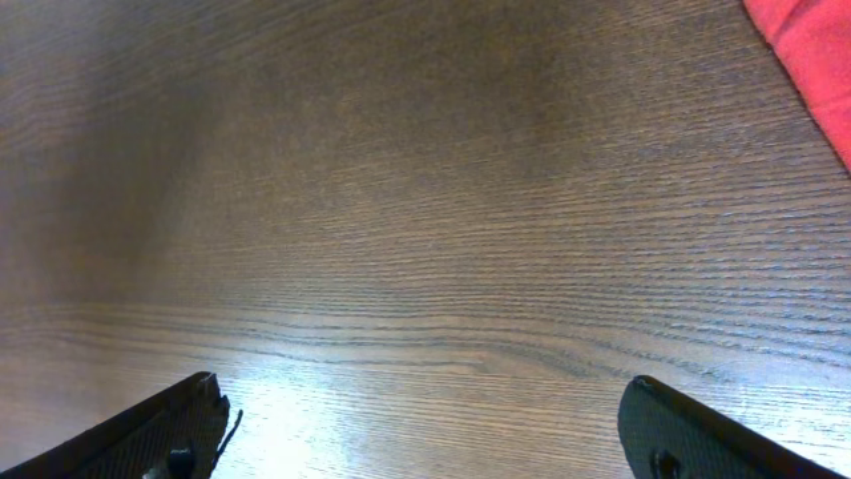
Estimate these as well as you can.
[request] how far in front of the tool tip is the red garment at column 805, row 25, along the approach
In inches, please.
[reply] 3
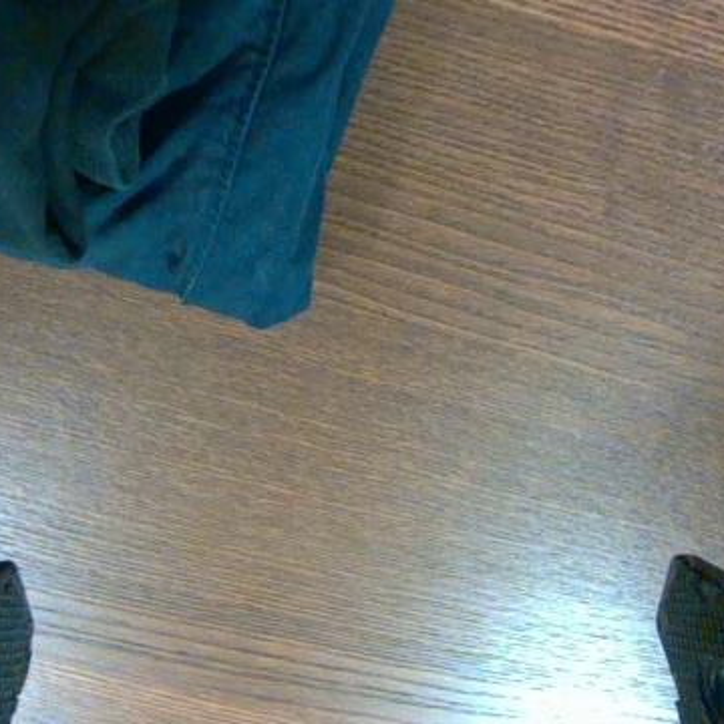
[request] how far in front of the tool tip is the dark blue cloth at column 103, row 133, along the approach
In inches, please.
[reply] 4
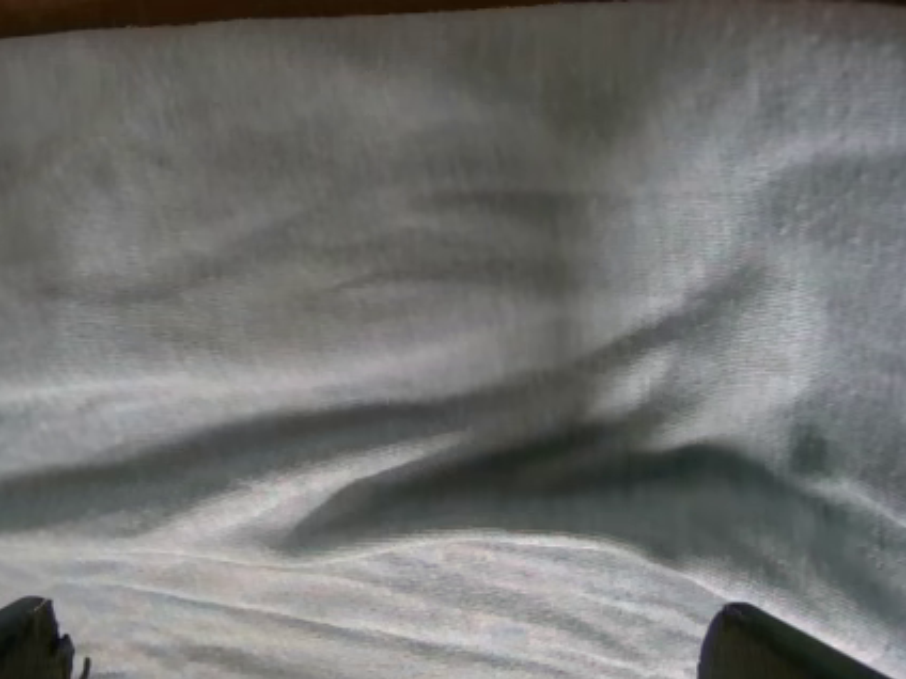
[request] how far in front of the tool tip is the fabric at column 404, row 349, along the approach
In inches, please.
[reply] 2
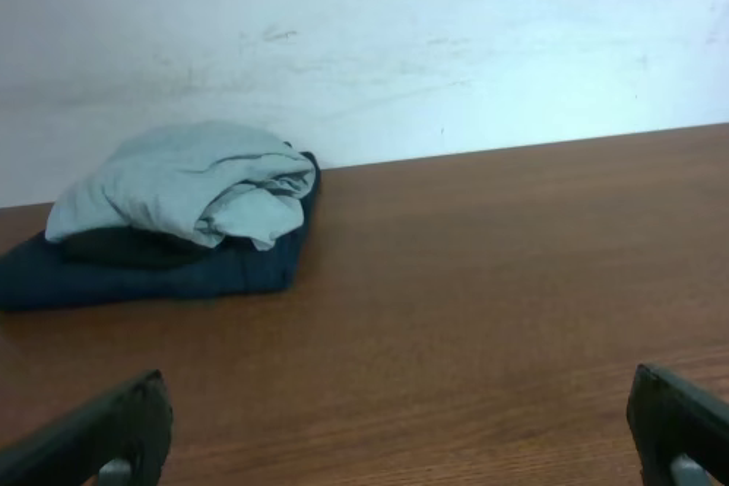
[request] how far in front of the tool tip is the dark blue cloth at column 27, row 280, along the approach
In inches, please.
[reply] 10
